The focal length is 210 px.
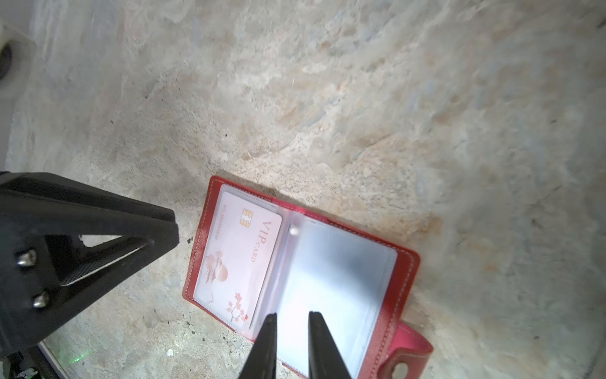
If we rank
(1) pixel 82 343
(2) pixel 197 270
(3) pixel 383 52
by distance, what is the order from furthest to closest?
1. (1) pixel 82 343
2. (2) pixel 197 270
3. (3) pixel 383 52

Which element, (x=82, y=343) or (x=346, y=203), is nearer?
(x=346, y=203)

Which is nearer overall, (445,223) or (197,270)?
(445,223)

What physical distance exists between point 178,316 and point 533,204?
265 mm

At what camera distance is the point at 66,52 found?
0.276 m

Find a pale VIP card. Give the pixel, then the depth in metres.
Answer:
[242, 259], 0.167 metres

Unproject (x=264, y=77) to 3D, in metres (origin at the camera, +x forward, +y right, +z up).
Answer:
(0.167, -0.022, 0.093)

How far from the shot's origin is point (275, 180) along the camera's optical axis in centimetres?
16.3

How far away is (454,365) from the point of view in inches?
4.71

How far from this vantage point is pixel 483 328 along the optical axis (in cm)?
11.5

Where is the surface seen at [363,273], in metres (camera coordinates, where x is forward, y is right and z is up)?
(0.136, 0.045, -0.042)

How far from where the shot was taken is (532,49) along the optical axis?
10.8 centimetres

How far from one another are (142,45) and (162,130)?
0.092m

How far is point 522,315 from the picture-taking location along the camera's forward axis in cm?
10.9

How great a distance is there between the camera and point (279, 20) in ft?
0.531

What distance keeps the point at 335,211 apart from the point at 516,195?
0.311 feet

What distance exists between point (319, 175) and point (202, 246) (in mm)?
114

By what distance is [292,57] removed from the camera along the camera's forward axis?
158 millimetres
